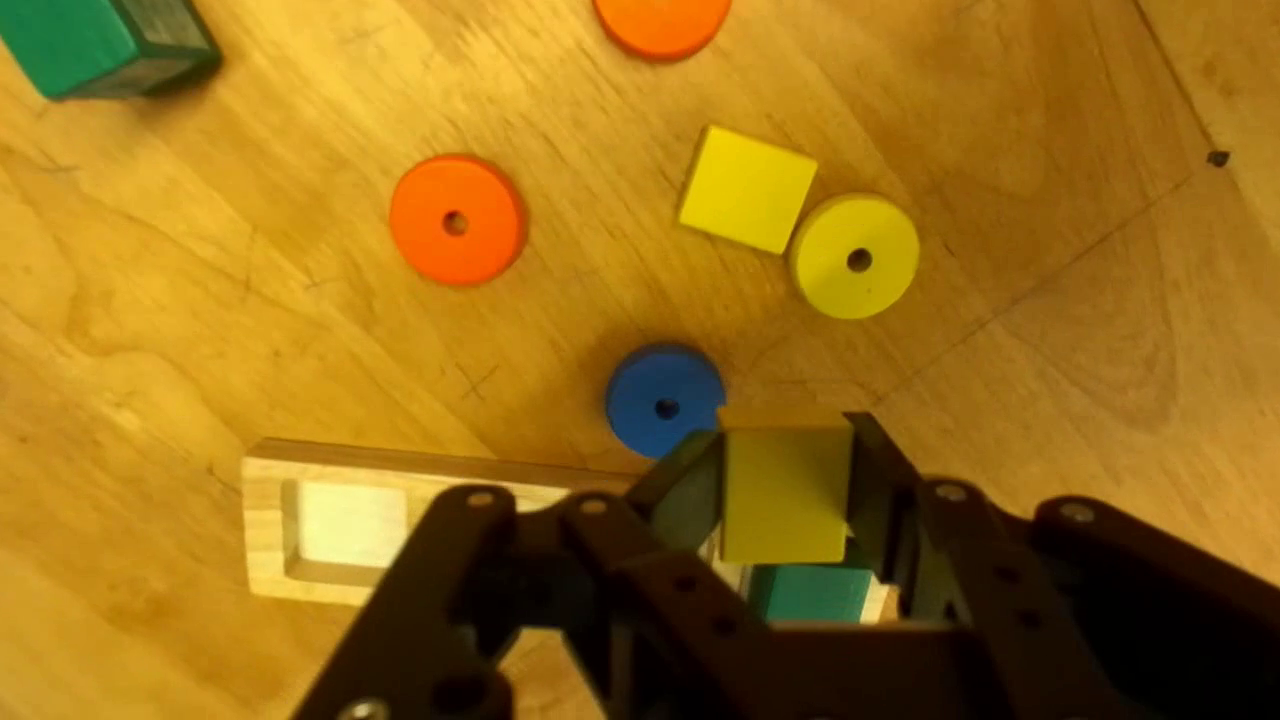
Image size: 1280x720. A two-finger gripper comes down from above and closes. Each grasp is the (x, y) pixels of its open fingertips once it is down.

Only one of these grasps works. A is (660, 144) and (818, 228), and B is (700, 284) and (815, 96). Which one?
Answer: B

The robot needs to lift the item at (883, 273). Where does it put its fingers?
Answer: [[797, 80], [819, 364]]

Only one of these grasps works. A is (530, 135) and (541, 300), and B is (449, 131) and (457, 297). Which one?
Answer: B

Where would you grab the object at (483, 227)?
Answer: [[391, 131], [531, 296]]

